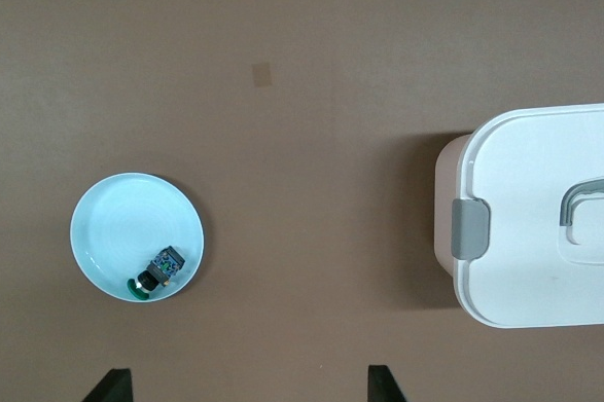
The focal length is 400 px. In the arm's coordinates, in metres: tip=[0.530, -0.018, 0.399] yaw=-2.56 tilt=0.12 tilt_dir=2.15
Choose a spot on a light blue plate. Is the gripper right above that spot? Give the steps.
Light blue plate: at (132, 215)
Going straight down, the gripper lands at: (270, 209)
Offset right in the image ≈ -0.195 m
Offset up in the image ≈ -0.003 m
Image right, in the arm's axes = (cos(yaw), sin(yaw)) = (cos(-2.56), sin(-2.56)) = (-0.836, -0.549)
Image up, in the arm's axes = (-sin(yaw), cos(yaw)) = (0.549, -0.836)
Move = offset right × image right + offset up × image up = -0.195 × (-0.836, -0.549) + (-0.003) × (0.549, -0.836) = (0.161, 0.110) m
New position = tip + move = (0.530, -0.018) + (0.161, 0.110) = (0.691, 0.092) m
Distance to move = √(0.161² + 0.110²) = 0.195 m
Lined up (within 0.02 m)? 0.195 ≥ 0.02, so no
